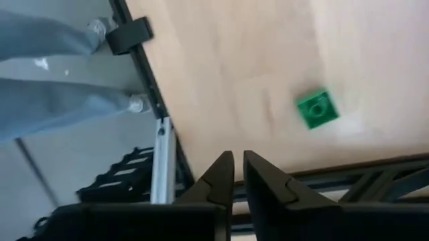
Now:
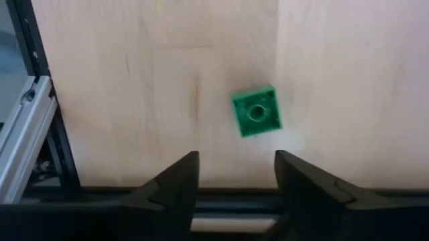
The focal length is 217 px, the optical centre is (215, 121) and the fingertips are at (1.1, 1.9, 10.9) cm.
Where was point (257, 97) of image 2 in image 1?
[314, 99]
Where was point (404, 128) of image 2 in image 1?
out of view
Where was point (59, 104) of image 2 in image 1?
[176, 132]
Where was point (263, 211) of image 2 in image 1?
[338, 183]
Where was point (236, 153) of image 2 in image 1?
[307, 142]
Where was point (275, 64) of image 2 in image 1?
[323, 71]
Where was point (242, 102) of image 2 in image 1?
[305, 105]
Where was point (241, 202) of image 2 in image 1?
[318, 179]
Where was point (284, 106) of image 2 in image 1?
[338, 98]
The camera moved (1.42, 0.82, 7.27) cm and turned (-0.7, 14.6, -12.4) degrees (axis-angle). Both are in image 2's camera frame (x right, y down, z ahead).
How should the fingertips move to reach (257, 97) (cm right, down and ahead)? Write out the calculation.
Same point in image 1: (314, 99)
Lens distortion: small
Without the rotation = (314, 99) rotated by (0.7, -14.6, 12.4) degrees = (256, 113)
Disparity in y = 113 − 97 = 16 px
Pixels from centre = 113 − 121 = -8 px
Depth = (focal length × move down − pixels from centre × move ahead) / disparity = (217 × 0.82 − (-8) × 7.27) / 16 = (177.94 − (-58.16)) / 16 = 236.1 / 16 = 14.8 cm
Right of the camera = (x − centre x) × depth / focal length = (257 − 215) × 14.8 / 217 = 2.9 cm
Down from the camera = (y − centre y) × depth / focal length = (97 − 121) × 14.8 / 217 = -1.6 cm
Offset = (right, down, depth) − fingertips = (2.9, -1.6, 14.8) − (1.1, 1.9, 10.9) = (1.8, -3.5, 3.9) cm
Between the fingers? no
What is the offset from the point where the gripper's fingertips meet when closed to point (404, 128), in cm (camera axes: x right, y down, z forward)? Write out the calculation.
Same point in image 1: out of view, so can't triangulate
Depth ≈ 17.5 cm
Right of the camera ≈ 15.5 cm
Down from the camera ≈ 0.6 cm
Offset = (right, down, depth) − fingertips = (15.5, 0.6, 17.5) − (1.1, 1.9, 10.9) = (14.4, -1.3, 6.6) cm
Between the fingers? no
